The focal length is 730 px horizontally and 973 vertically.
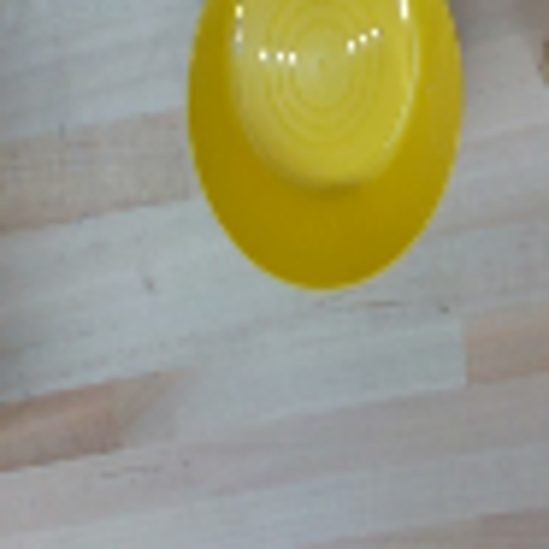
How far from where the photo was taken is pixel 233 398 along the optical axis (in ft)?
1.36

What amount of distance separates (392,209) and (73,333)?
7.13 inches

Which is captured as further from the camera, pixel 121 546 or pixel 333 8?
pixel 121 546

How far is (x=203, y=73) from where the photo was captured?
0.31m

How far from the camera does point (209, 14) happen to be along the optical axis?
303 mm

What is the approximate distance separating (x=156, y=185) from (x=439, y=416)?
18.5 centimetres

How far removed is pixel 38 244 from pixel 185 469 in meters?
0.13

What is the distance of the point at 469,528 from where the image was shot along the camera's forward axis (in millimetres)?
444

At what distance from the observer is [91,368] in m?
0.41

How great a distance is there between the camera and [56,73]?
0.35 m

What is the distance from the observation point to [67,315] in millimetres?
397

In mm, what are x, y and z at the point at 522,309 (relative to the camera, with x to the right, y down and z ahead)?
(132, 14, 385)

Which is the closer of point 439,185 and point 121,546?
point 439,185

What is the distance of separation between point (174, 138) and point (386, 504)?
0.21 m

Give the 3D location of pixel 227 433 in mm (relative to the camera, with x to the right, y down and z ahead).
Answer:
(-27, 68, 424)

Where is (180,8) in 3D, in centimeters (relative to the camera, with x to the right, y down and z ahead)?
(-4.3, -9.1, 33.2)

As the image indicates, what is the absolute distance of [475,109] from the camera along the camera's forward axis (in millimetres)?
344

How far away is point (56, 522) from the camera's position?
1.488ft

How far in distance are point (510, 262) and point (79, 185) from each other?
0.22 meters

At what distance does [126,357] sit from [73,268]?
0.156 feet
